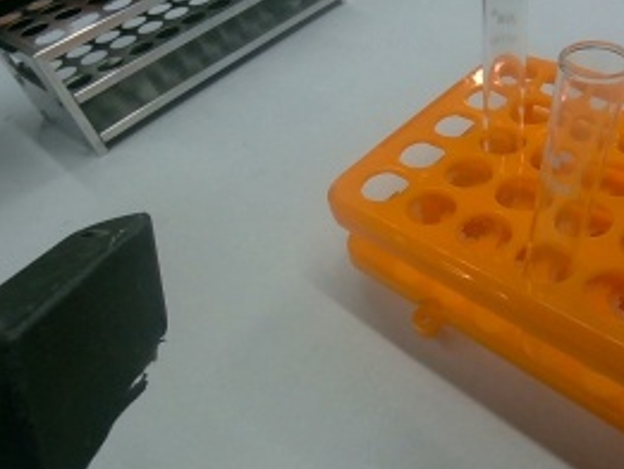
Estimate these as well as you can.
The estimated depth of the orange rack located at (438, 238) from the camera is 6.7 in.
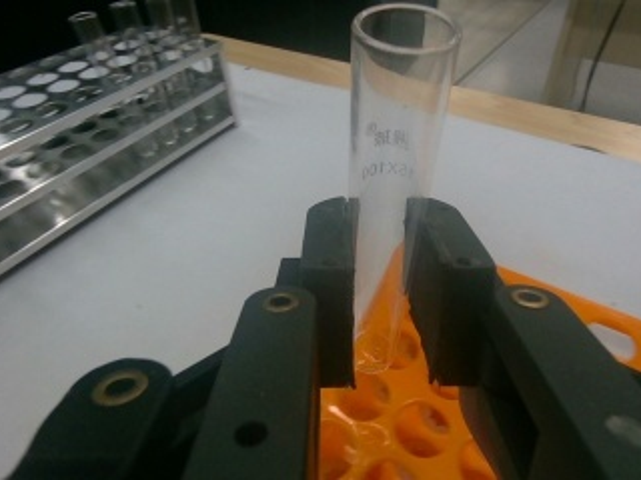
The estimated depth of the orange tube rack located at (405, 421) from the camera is 5.6 in.
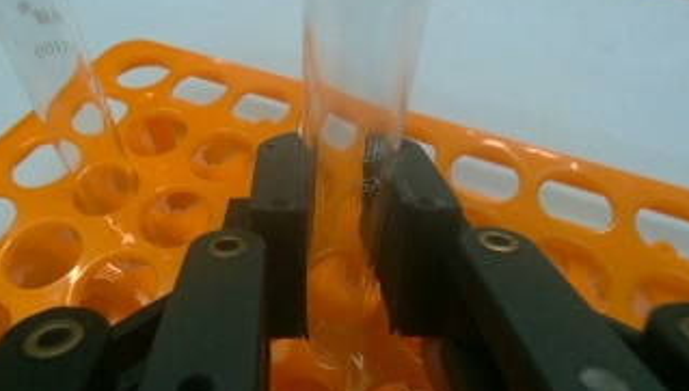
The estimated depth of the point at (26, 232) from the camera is 4.3 in.
